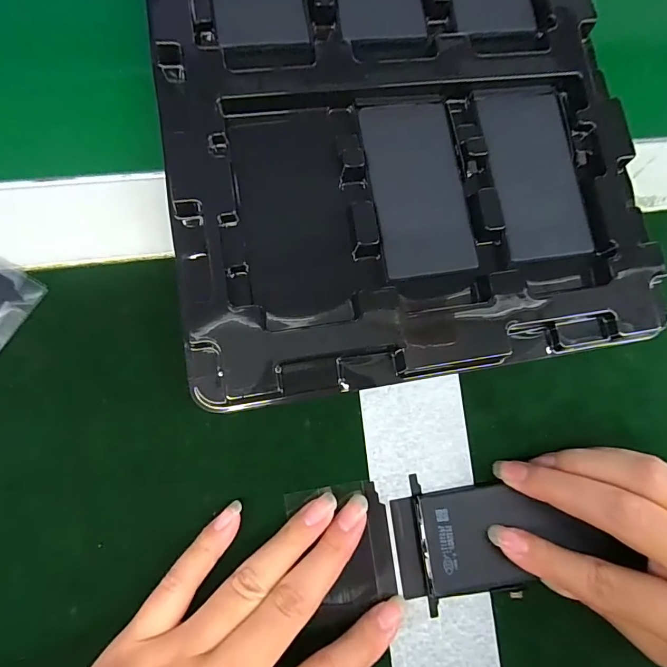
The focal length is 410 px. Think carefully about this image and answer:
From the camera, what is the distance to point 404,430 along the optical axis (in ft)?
0.658

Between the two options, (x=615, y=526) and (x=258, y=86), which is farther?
(x=258, y=86)

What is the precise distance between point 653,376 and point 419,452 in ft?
0.441

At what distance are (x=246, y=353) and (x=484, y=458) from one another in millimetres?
127

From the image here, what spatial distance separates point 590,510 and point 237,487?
15.0cm

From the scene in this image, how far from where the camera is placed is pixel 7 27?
338mm

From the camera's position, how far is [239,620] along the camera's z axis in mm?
161

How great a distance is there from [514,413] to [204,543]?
6.20 inches

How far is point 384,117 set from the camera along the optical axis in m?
0.194

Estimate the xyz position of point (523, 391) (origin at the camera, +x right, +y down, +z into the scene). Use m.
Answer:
(0.096, 0.029, 0.210)

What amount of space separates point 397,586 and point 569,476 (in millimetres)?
92

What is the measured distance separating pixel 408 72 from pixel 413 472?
7.59 inches

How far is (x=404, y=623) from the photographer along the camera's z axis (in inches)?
7.51

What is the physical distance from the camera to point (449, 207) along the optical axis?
0.193m

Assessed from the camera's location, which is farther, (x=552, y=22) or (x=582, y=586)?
(x=552, y=22)

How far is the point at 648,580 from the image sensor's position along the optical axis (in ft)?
0.541

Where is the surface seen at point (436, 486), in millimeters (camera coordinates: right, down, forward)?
(50, 73, 199)

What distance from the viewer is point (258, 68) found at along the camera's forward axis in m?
0.192

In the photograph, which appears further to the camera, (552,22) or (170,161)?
(552,22)

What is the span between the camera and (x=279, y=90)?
0.192 m

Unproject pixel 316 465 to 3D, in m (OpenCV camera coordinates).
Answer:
(-0.008, 0.062, 0.194)
